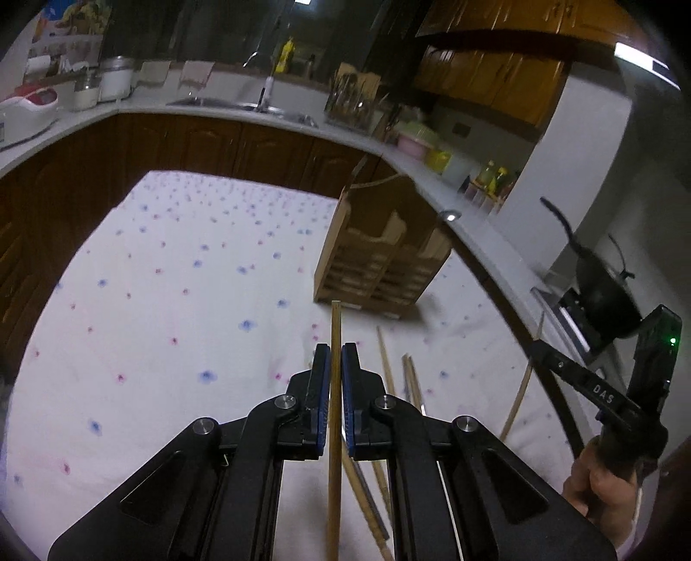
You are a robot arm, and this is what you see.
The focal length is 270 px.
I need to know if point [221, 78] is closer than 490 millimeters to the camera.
nope
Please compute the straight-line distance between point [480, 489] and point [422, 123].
I get 2140 millimeters.
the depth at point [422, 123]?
Maybe 1656 millimeters.
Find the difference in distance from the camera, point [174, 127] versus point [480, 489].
Depth difference is 905 millimeters.
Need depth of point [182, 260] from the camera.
Point [182, 260] sits about 326 millimeters away.
